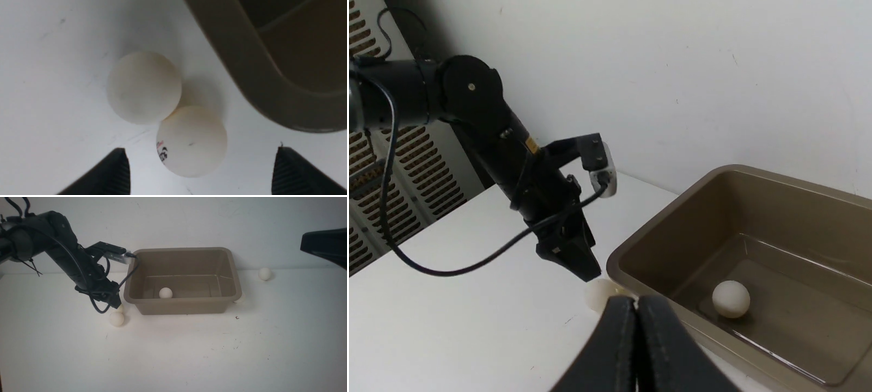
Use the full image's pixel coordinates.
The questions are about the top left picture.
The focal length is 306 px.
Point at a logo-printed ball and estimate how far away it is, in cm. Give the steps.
Position in the image: (191, 141)
Endpoints: (191, 105), (191, 177)
Apparent size = 177 − 105 = 72 px
Physical size ≈ 3.9 cm
Depth = focal length × physical size ÷ apparent size = 306 × 3.9 ÷ 72 = 16.6 cm
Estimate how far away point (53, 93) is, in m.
0.181
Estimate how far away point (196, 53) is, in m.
0.187
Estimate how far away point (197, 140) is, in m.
0.163
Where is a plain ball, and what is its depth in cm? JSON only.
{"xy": [144, 87], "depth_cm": 15.2}
